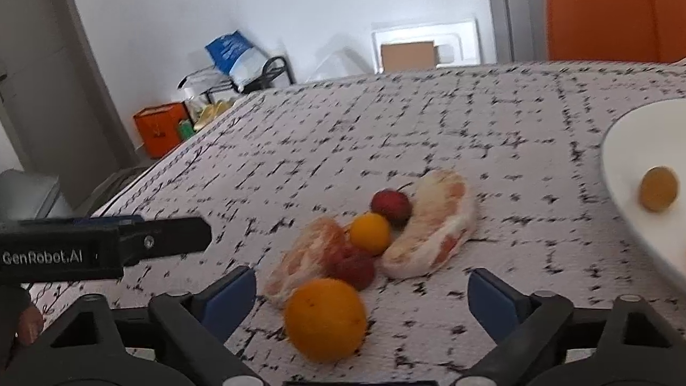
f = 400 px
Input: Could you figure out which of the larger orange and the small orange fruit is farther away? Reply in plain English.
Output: Of the larger orange and the small orange fruit, the one farther from the camera is the small orange fruit.
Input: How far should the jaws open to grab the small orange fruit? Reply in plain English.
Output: For the small orange fruit, the width is 2.6 cm.
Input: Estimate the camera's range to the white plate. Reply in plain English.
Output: The white plate appears at a camera distance of 21.5 cm.
